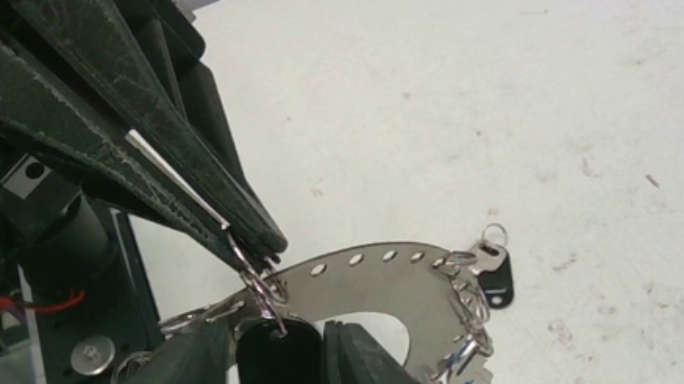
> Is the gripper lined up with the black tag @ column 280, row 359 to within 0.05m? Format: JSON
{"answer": true}
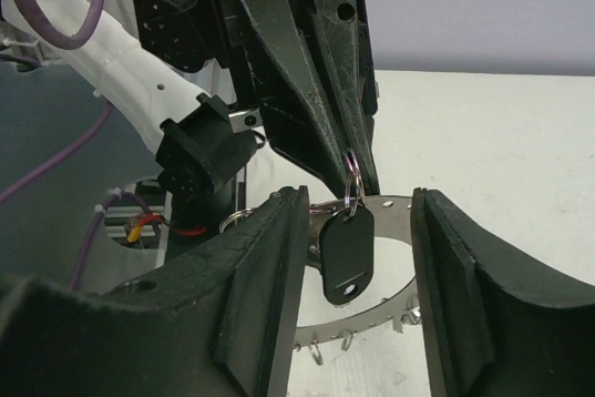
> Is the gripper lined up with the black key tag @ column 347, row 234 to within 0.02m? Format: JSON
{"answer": false}
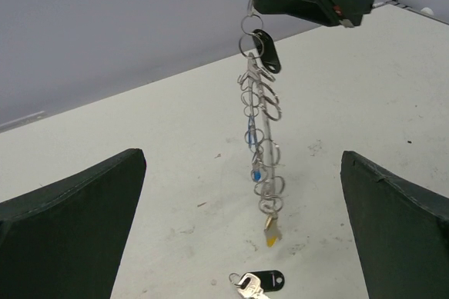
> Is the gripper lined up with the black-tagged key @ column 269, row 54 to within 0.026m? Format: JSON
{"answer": false}
